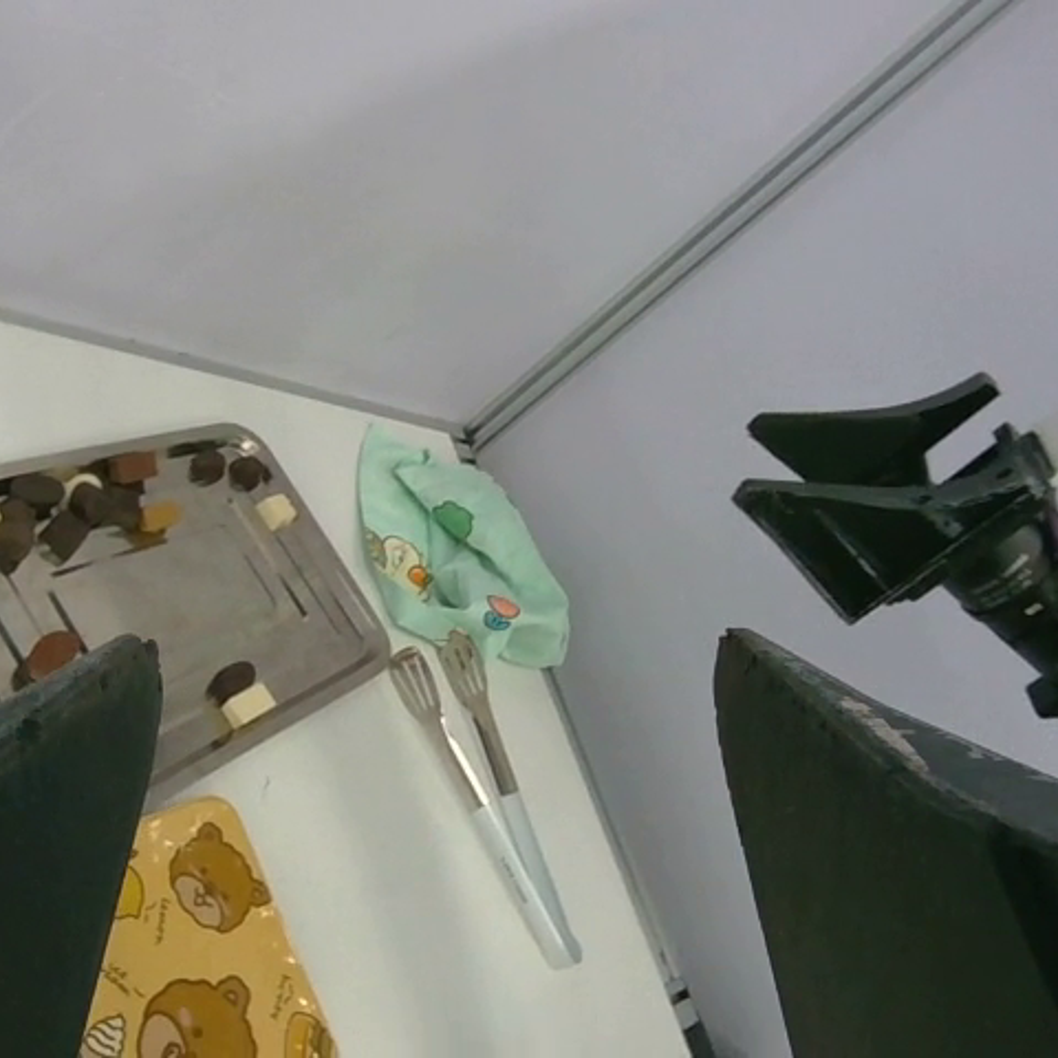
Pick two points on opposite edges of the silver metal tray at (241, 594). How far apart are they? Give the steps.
Actual size ~ 25.6 cm
Edge pixels: (52, 455), (233, 757)
Size in the image = sqrt((233 - 52)**2 + (757 - 455)**2) = 352 px
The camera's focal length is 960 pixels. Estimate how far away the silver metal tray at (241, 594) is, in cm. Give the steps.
Depth = focal length * actual size / size in the image = 960 * 25.6 / 352 = 69.8 cm
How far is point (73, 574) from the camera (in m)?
0.663
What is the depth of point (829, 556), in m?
0.437
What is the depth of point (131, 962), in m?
0.491
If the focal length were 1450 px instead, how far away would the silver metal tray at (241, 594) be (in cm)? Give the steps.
Depth = focal length * actual size / size in the image = 1450 * 25.6 / 352 = 105.5 cm
